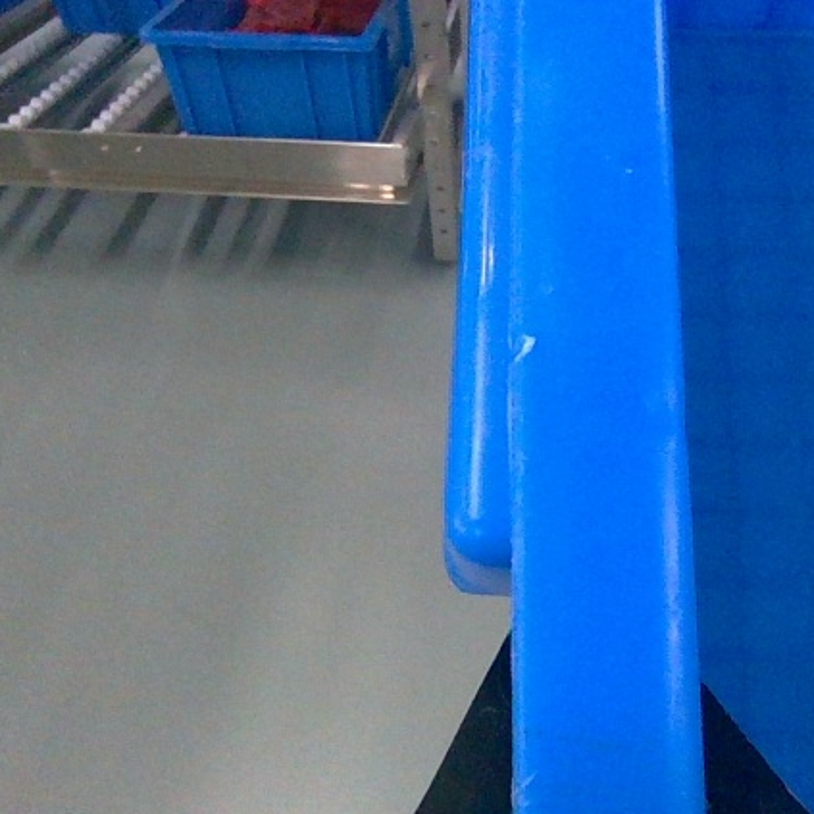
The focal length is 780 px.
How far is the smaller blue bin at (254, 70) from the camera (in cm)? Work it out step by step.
Physical size ≈ 36.9 cm
Edges: (166, 70), (397, 70)
Size in pixels = 397 - 166 = 231 px
Distance = focal length × physical size / size in pixels = 780 × 36.9 / 231 = 124.6 cm
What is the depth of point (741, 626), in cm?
21.9
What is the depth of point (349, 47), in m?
1.189
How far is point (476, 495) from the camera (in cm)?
7.6
